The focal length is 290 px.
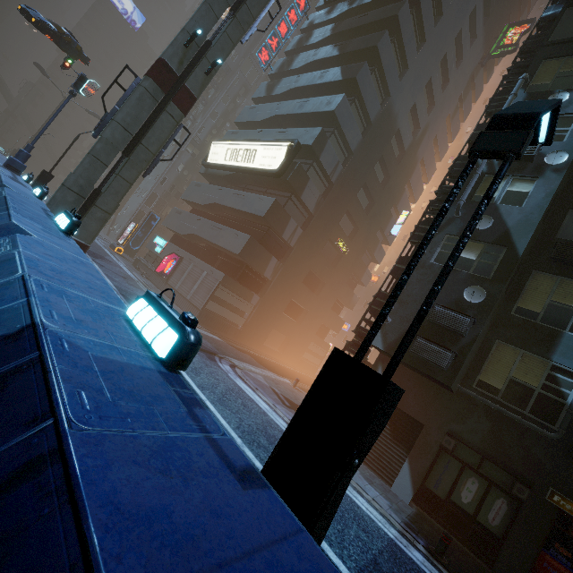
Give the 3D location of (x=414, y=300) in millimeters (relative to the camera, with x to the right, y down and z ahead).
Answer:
(4832, 526, 10852)

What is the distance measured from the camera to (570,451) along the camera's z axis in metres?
7.89

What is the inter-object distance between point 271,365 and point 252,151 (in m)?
16.0

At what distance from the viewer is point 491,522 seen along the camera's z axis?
28.4ft

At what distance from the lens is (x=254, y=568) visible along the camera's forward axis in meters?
1.25

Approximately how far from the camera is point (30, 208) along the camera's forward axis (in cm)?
723

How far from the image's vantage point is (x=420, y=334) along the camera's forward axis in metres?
10.2

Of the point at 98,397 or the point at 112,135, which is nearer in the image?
the point at 98,397

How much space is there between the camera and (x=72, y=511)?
3.49 feet

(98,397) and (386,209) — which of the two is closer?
(98,397)

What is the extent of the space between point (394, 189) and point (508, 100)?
56.2 ft

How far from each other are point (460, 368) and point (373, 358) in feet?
139

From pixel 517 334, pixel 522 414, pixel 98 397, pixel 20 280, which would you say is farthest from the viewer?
pixel 517 334

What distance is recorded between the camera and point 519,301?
10.4 meters

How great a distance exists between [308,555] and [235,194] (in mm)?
22189

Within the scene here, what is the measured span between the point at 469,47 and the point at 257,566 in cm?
4221

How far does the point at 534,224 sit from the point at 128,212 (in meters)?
42.9

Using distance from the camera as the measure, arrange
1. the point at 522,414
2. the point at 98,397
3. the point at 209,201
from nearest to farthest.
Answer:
the point at 98,397 < the point at 522,414 < the point at 209,201

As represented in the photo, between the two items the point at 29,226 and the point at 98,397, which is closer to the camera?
the point at 98,397

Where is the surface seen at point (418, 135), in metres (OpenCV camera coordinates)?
(13.05, -14.91, 28.31)

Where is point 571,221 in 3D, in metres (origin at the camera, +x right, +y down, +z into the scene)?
(10.67, -2.43, 10.72)

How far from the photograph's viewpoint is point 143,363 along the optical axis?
2562 mm

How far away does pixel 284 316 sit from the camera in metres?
23.8
